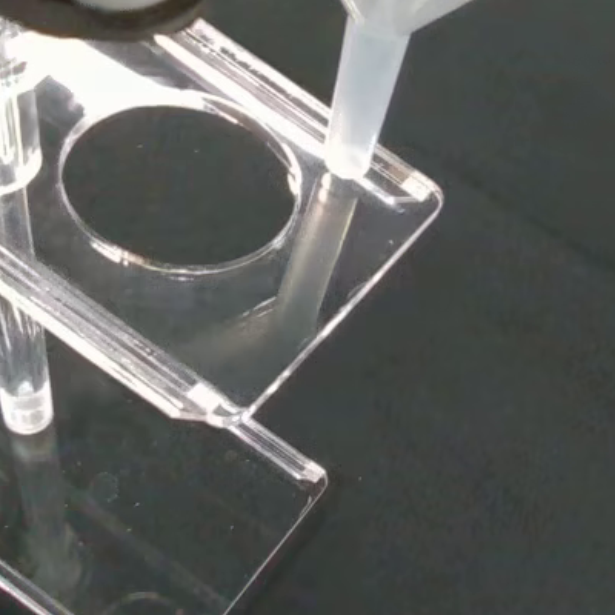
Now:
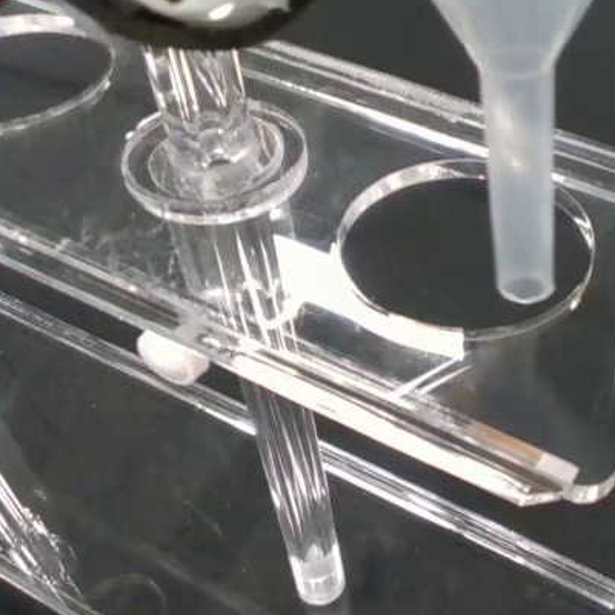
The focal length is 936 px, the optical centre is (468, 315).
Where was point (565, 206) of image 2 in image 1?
[282, 156]
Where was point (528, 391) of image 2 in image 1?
[202, 324]
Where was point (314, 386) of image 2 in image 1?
[13, 280]
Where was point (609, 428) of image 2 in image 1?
[259, 368]
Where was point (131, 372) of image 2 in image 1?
out of view
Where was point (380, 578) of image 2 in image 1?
[89, 420]
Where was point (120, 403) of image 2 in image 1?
out of view
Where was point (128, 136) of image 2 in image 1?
out of view
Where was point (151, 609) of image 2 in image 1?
out of view
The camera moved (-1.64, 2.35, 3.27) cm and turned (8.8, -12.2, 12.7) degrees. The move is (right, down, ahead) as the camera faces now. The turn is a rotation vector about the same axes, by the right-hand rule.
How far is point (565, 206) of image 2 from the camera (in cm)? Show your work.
Match in image 1: (282, 156)
Lens distortion: small
With the camera's turn undone = (282, 156) rotated by (-8.8, 12.2, -12.7) degrees = (470, 324)
Disparity in y = 324 - 206 = 118 px
Pixels from centre = 324 - 315 = 9 px
Depth = (focal length × move down - pixels from centre × move ahead) / disparity = (936 × 2.35 - 9 × 3.27) / 118 = (2199.6 - 29.43) / 118 = 2170.17 / 118 = 18.4 cm
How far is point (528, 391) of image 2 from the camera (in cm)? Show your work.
Match in image 1: (202, 324)
Lens distortion: small
With the camera's turn undone = (202, 324) rotated by (-8.8, 12.2, -12.7) degrees = (428, 501)
Disparity in y = 501 - 391 = 110 px
Pixels from centre = 501 - 315 = 186 px
Depth = (focal length × move down - pixels from centre × move ahead) / disparity = (936 × 2.35 - 186 × 3.27) / 110 = (2199.6 - 608.22) / 110 = 1591.38 / 110 = 14.5 cm
